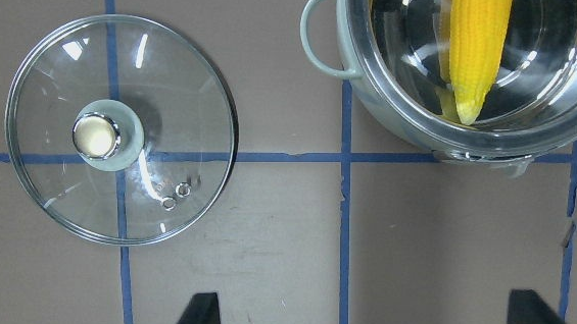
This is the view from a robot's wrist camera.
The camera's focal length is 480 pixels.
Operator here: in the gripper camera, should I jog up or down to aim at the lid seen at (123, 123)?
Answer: Up.
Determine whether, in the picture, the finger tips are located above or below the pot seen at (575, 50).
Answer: Below.
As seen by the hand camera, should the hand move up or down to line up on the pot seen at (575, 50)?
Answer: Up.
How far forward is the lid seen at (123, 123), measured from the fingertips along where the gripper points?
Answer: Roughly 294 millimetres.
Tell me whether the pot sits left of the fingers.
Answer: No.
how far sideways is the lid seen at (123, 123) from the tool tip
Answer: 209 millimetres to the left.
